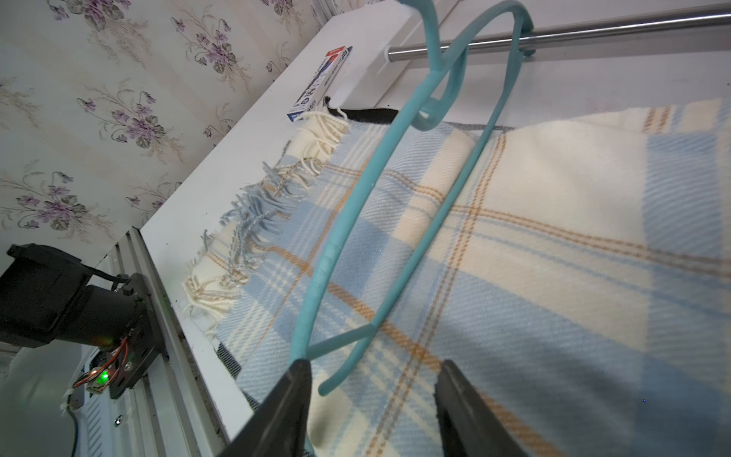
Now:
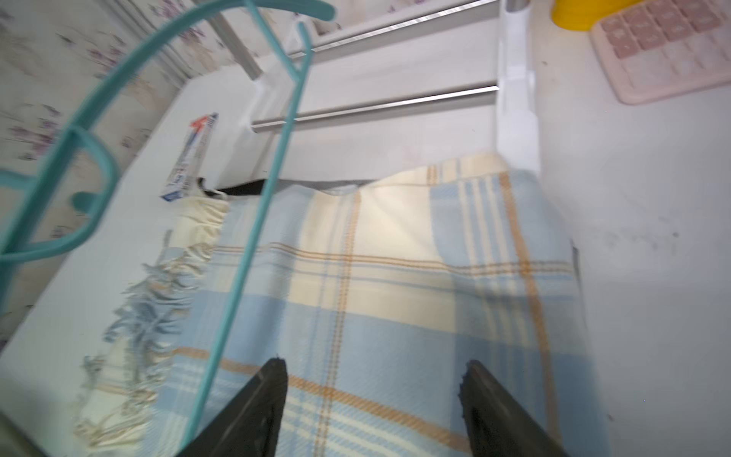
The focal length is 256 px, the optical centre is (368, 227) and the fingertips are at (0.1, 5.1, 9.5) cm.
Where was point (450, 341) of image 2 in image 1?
[631, 361]
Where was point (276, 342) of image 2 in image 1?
[369, 275]
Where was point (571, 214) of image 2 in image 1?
out of view
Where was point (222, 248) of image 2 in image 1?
[333, 167]
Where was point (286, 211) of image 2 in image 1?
[413, 142]
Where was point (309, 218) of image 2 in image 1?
[437, 154]
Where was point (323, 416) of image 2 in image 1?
[406, 374]
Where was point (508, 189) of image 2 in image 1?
out of view
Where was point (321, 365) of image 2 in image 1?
[416, 318]
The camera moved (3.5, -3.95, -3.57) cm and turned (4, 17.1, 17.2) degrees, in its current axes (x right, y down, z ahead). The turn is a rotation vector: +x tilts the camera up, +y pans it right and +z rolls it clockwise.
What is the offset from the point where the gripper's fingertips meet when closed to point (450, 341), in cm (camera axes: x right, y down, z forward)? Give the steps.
Match in image 1: (631, 361)
Lens distortion: small
With the camera's turn undone = (631, 361) rotated by (-4, -17.1, -17.2) degrees = (535, 293)
Disparity in x = 535 - 450 = 85 px
Pixels from centre = 535 - 368 = 167 px
Depth = (focal length · move right - pixels from centre · move ahead) / disparity = (256 · 3.5 - 167 · (-3.57)) / 85 = (896 - (-596.19)) / 85 = 1492.19 / 85 = 17.6 cm
Right of the camera ≈ 5.6 cm
Down from the camera ≈ 7.3 cm
From the fingertips = (right, down, depth) - fingertips = (5.6, 7.3, 17.6) - (0.1, 5.1, 9.5) = (5.5, 2.2, 8.1) cm
Is that point where the fingertips would close? no
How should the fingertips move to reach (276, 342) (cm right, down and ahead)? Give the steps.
Match in image 1: (369, 275)
Lens distortion: small, but non-square pixels can throw off triangulation
Depth ≈ 21.9 cm
Right of the camera ≈ -7.8 cm
Down from the camera ≈ 9.2 cm
From the fingertips = (right, down, depth) - fingertips = (-7.8, 9.2, 21.9) - (0.1, 5.1, 9.5) = (-7.9, 4.1, 12.4) cm
Is that point where the fingertips would close? no
